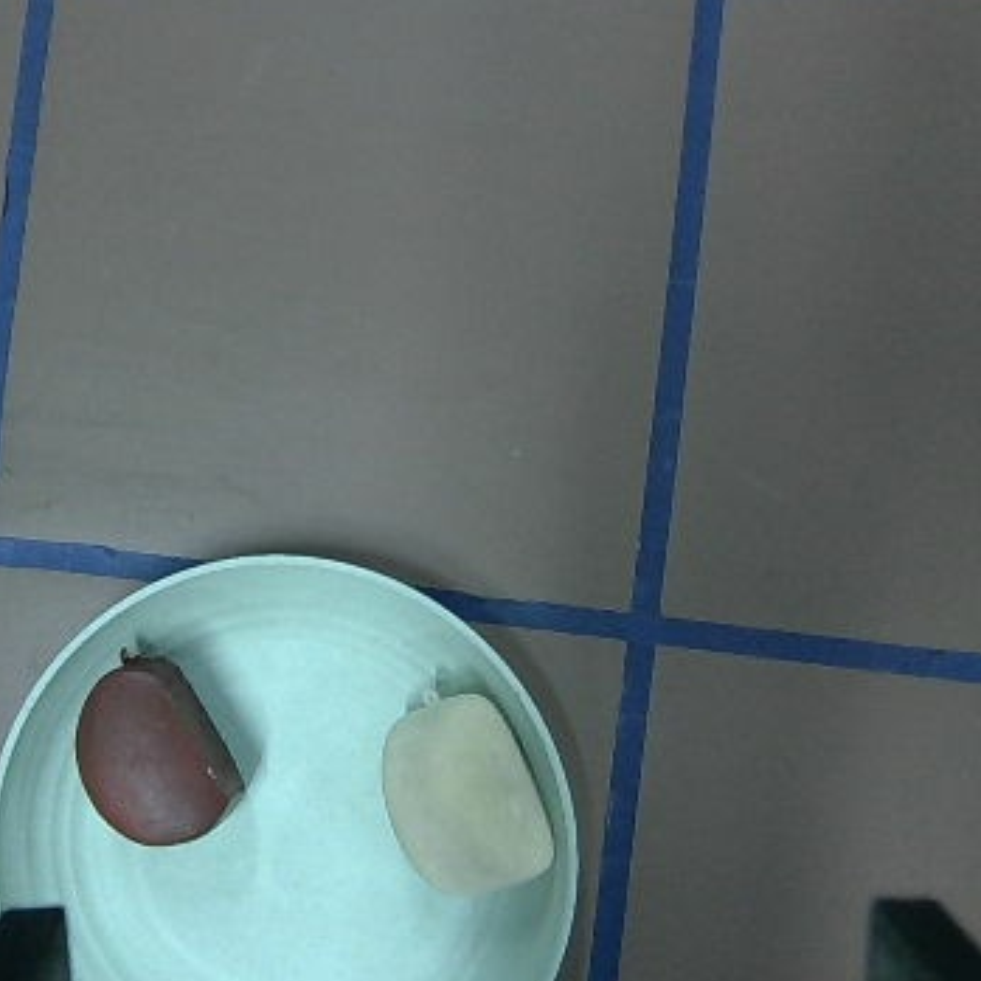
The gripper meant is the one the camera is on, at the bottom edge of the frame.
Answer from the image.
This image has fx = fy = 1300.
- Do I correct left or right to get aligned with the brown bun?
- Left
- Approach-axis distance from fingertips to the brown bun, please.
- 265 millimetres
